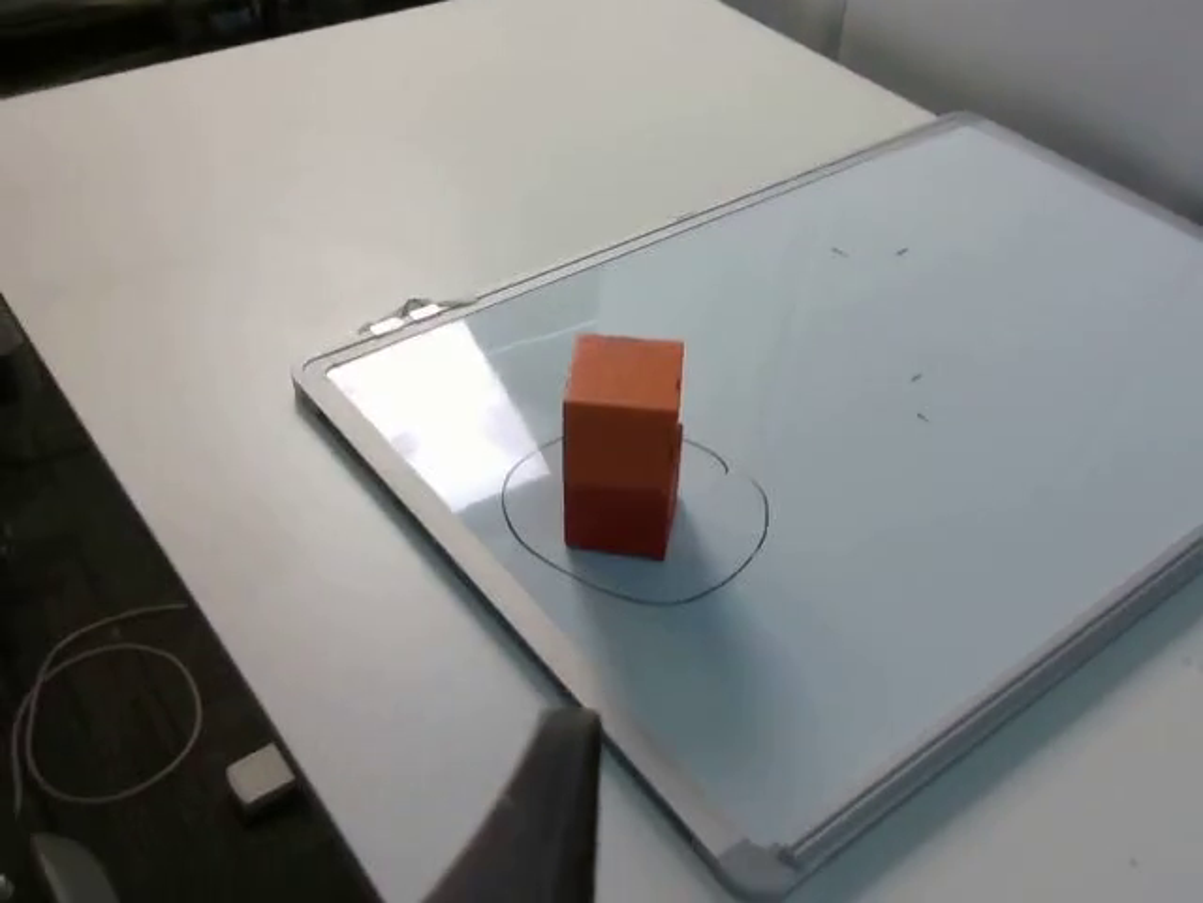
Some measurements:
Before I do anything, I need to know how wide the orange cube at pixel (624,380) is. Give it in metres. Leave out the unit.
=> 0.051
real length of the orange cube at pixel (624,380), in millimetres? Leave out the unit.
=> 104
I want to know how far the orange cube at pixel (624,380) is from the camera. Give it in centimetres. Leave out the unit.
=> 49.5
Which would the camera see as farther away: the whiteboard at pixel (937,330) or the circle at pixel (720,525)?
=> whiteboard
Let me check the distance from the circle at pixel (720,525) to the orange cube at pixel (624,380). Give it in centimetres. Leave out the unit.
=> 11.5
